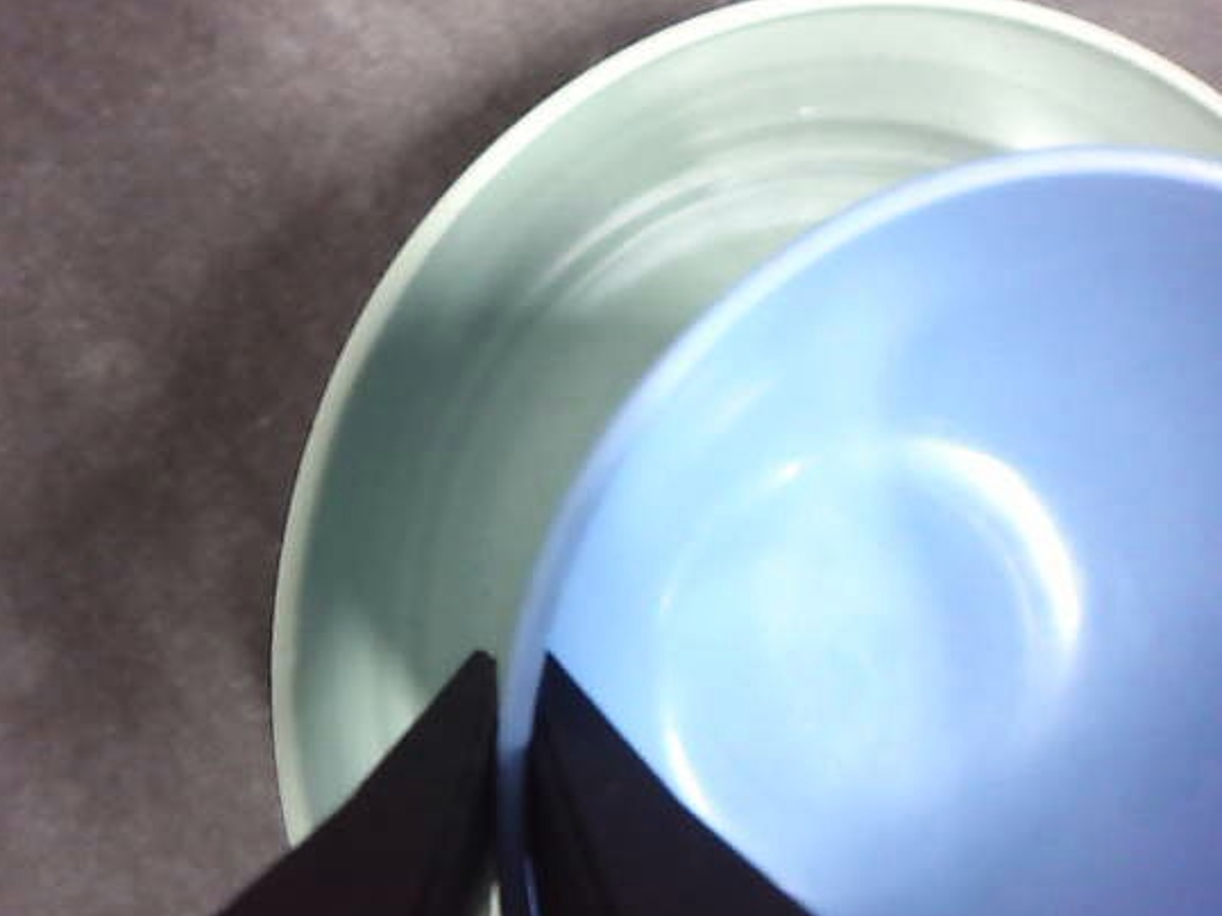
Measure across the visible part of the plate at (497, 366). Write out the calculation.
Real span ≈ 14.6 cm
Opposite edges: (277, 578), (1044, 9)
Span in pixels = √((1044 - 277)² + (578 - 9)²) = 955 px
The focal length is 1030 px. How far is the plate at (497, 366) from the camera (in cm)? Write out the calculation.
Depth = focal length × real span / span in pixels = 1030 × 14.6 / 955 = 15.7 cm
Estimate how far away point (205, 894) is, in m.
0.15
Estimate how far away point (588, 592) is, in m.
0.14
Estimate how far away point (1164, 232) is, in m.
0.12
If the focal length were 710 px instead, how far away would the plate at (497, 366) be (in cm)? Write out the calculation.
Depth = focal length × real span / span in pixels = 710 × 14.6 / 955 = 10.9 cm
